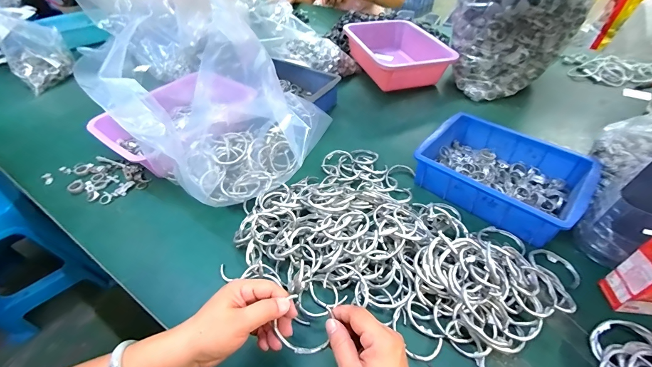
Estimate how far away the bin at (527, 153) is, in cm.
52.3
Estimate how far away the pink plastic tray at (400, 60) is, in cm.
86.2
